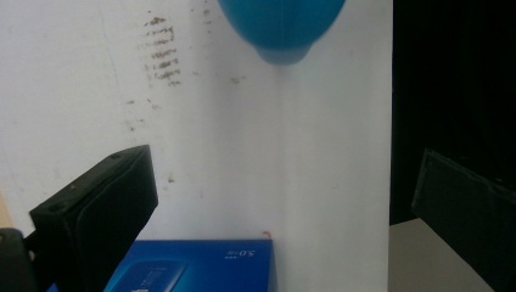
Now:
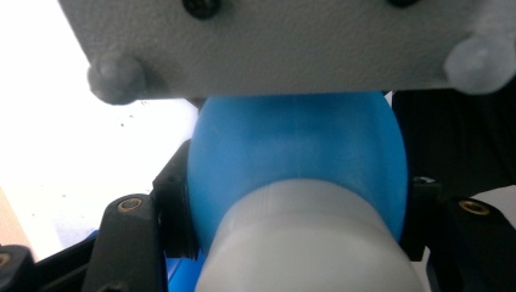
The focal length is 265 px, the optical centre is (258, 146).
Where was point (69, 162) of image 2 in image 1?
[76, 168]
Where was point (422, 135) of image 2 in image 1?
[421, 143]
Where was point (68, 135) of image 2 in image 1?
[78, 141]
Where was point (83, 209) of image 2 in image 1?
hidden
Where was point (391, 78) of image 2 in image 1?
moved
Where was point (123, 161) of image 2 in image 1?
hidden
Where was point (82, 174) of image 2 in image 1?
hidden
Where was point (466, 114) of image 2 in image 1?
[461, 122]
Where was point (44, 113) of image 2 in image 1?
[56, 119]
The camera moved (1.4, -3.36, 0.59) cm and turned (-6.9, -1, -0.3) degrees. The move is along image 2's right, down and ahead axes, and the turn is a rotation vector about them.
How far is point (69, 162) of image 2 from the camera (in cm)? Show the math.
In image 1: (76, 168)
Lens distortion: small
Corrected for the turn = (76, 168) rotated by (6.9, 1, 0.3) degrees = (83, 135)
Disparity in y = 135 - 162 = -27 px
Pixels from centre = 135 - 146 = -11 px
Depth = (focal length * move down - pixels from centre * move ahead) / disparity = (265 * (-3.36) - (-11) * 0.59) / (-27) = (-890.4 - (-6.49)) / (-27) = -883.91 / (-27) = 32.7 cm
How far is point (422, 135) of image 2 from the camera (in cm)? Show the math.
In image 1: (421, 143)
Lens distortion: small
Corrected for the turn = (421, 143) rotated by (6.9, 1, 0.3) degrees = (429, 112)
Disparity in y = 112 - 135 = -23 px
Pixels from centre = 112 - 146 = -34 px
Depth = (focal length * move down - pixels from centre * move ahead) / disparity = (265 * (-3.36) - (-34) * 0.59) / (-23) = (-890.4 - (-20.06)) / (-23) = -870.34 / (-23) = 37.8 cm
